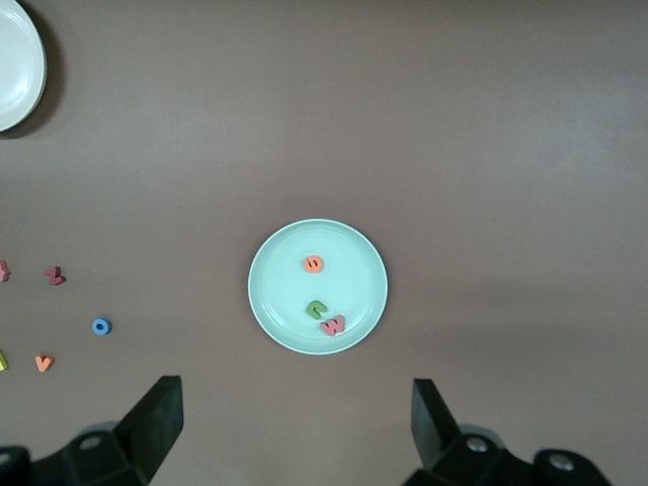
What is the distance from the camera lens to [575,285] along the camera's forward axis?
0.57 meters

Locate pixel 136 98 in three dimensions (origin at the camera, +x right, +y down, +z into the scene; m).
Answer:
(-0.272, -0.209, 0.556)

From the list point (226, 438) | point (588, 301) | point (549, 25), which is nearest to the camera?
point (549, 25)

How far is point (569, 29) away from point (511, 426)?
1.901 ft

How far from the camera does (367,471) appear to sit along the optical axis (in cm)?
62.2

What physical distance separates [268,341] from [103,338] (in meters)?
0.26

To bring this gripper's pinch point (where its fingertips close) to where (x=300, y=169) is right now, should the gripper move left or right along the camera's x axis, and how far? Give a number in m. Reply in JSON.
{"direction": "left", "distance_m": 0.027}

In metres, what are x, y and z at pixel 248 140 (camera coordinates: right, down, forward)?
(-0.111, -0.149, 0.558)

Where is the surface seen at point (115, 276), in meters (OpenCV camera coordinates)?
(-0.320, 0.049, 0.592)

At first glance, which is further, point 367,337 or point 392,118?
point 367,337

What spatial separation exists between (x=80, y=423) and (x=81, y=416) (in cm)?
1.3

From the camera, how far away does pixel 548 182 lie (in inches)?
21.71

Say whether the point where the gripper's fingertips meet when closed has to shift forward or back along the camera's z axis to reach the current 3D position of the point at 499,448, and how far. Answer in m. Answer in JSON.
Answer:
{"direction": "back", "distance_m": 0.058}

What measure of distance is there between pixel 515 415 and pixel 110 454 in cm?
64.2

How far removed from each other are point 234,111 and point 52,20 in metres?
0.28

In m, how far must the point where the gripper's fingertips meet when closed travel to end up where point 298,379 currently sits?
0.47

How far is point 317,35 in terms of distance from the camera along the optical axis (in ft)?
1.76

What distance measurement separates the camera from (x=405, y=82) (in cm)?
54.0

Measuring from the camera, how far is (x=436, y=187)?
55.8 centimetres

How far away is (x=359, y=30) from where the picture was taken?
0.53 metres

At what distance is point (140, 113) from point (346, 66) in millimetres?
302

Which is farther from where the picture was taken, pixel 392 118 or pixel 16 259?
pixel 16 259

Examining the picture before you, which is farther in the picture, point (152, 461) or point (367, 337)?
point (367, 337)

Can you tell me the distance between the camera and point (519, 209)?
1.830 ft

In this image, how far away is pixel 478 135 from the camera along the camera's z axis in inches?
21.51

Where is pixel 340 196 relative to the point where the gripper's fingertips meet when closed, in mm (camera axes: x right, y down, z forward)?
(31, -128, 400)

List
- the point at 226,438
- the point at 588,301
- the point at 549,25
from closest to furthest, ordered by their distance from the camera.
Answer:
the point at 549,25 → the point at 588,301 → the point at 226,438
